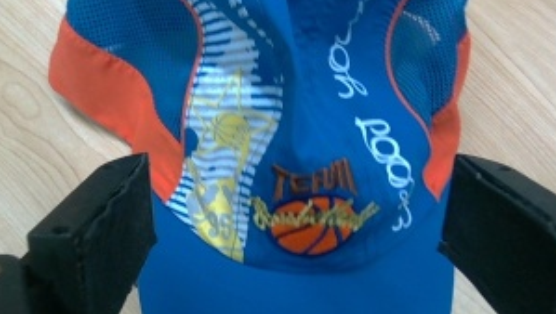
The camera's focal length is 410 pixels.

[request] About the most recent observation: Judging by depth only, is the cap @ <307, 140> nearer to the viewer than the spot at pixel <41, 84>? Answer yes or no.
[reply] yes
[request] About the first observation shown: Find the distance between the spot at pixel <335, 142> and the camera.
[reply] approximately 13.0cm
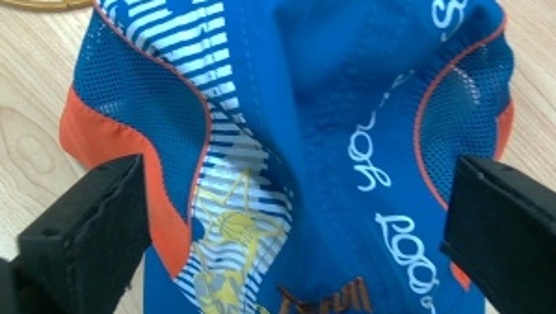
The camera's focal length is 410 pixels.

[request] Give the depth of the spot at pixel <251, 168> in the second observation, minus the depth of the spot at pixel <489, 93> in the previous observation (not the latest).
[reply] -10.7cm
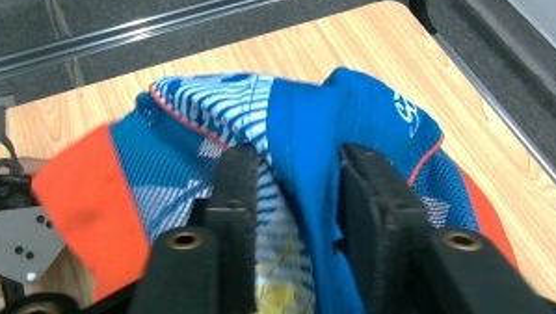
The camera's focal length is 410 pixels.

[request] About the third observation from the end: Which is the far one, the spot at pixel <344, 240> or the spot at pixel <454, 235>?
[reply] the spot at pixel <344, 240>
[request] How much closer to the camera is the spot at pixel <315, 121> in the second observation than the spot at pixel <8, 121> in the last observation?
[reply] 29.2cm
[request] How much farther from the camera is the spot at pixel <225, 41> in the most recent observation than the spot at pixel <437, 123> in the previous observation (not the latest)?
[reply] 118.3cm
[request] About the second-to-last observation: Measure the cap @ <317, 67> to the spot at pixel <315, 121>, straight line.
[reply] approximately 1.7cm
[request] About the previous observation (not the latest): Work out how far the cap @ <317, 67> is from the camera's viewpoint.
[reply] approximately 11.1cm
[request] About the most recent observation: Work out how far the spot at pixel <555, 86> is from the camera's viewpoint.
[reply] approximately 136.2cm
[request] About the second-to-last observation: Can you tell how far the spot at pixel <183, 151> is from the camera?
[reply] approximately 14.7cm
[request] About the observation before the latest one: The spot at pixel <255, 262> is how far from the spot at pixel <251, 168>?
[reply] approximately 3.0cm
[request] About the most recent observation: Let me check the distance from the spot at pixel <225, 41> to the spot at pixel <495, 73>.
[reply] approximately 90.3cm
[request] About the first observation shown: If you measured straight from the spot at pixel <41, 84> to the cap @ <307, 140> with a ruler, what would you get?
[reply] approximately 15.6cm
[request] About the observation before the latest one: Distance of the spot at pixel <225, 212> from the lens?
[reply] approximately 13.0cm
